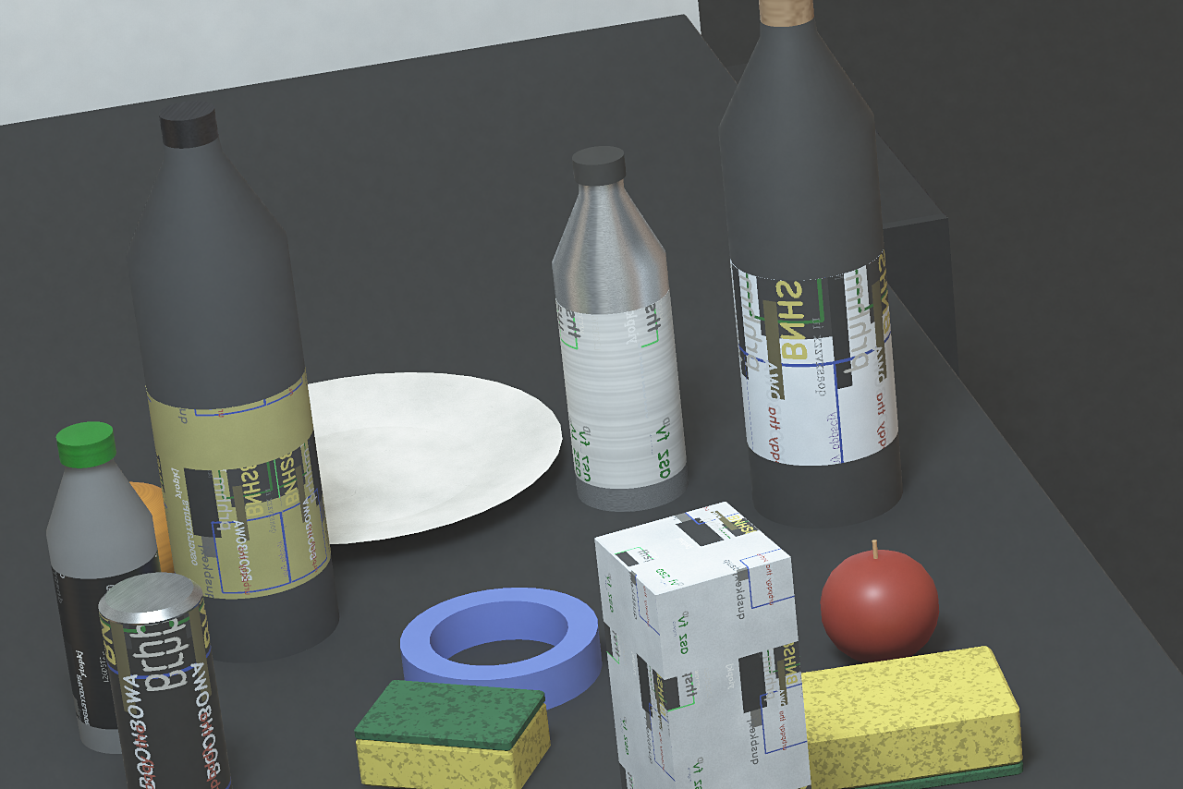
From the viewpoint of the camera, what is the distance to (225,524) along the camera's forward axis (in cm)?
232.9

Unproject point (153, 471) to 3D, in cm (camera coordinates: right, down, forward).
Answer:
(-26.9, 4.7, 261.2)

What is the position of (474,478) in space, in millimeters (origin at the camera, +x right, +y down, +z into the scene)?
(-70, 50, 2547)

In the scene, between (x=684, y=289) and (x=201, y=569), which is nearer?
(x=201, y=569)

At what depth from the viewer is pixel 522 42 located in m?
3.277

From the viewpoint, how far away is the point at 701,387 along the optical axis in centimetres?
264.6

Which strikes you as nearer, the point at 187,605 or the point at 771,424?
the point at 187,605

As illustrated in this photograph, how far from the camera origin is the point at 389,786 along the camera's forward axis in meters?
2.215

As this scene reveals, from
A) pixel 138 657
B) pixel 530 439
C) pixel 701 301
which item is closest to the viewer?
pixel 138 657

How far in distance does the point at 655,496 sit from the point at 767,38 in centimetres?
29.5

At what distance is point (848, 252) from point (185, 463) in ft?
1.277

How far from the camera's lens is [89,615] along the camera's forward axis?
224.7cm

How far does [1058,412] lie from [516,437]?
228.5 cm

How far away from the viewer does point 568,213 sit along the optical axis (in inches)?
115.68

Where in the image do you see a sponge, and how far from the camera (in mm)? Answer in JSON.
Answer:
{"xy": [911, 722], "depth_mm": 2145}

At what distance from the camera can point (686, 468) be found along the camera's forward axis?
251.2cm

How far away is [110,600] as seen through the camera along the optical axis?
7.041 feet

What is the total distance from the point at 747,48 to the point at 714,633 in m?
4.098
